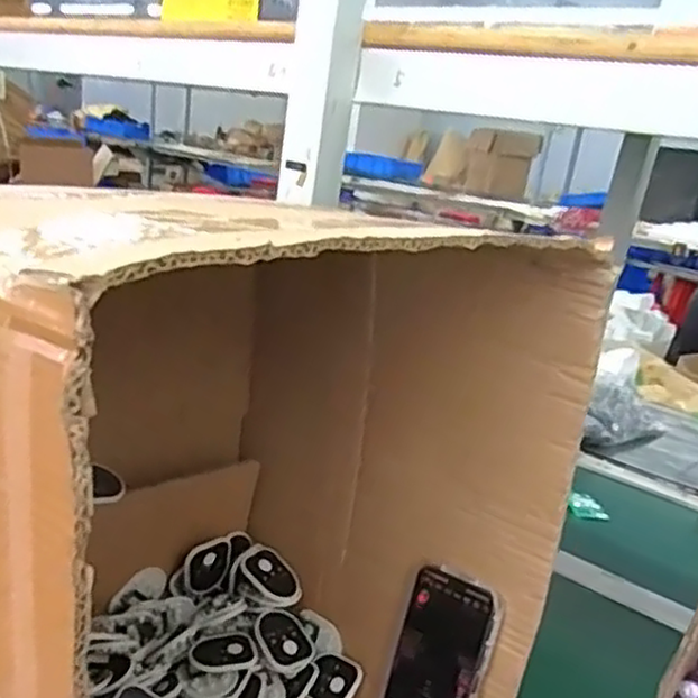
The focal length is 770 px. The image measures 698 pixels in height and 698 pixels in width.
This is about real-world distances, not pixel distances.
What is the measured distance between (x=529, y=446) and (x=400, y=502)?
138 millimetres

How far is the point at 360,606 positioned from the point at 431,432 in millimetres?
183

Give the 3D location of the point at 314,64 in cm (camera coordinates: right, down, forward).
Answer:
(-3.2, -22.4, 66.9)

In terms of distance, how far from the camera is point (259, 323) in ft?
2.273

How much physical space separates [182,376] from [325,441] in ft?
0.454

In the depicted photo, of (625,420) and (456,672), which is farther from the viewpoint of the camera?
(625,420)

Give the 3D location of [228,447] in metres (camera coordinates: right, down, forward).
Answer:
(-0.116, 0.094, 0.720)

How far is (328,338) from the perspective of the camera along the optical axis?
2.175 feet

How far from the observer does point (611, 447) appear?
1394mm

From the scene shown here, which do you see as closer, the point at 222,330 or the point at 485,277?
the point at 485,277

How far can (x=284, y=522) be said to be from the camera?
0.715 m

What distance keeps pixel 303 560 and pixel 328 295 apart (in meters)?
0.248

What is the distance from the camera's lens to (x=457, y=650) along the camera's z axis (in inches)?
22.47

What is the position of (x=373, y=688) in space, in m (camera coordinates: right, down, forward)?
(0.022, 0.295, 0.636)

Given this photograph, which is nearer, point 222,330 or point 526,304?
point 526,304

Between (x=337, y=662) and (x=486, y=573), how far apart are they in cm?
18.0

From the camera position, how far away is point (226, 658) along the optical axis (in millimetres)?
626

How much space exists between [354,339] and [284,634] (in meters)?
0.271

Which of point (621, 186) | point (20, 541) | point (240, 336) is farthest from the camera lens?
point (621, 186)

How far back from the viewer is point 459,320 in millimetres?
570

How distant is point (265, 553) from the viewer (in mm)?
710

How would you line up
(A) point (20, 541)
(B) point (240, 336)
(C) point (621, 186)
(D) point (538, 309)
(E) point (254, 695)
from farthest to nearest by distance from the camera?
(C) point (621, 186) > (B) point (240, 336) > (E) point (254, 695) > (D) point (538, 309) > (A) point (20, 541)

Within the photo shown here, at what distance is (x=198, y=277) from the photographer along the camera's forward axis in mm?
634
